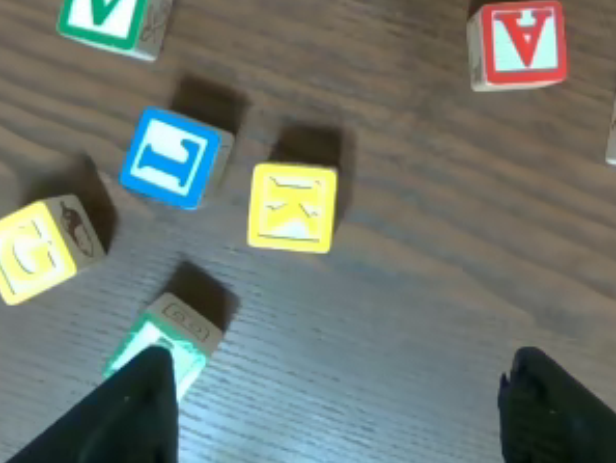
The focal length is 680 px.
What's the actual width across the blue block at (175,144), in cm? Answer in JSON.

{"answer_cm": 3.1}

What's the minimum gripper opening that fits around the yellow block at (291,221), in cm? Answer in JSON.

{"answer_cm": 3.0}

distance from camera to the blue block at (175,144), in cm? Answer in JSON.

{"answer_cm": 24.4}

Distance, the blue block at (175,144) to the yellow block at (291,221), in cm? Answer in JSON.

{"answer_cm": 5.0}

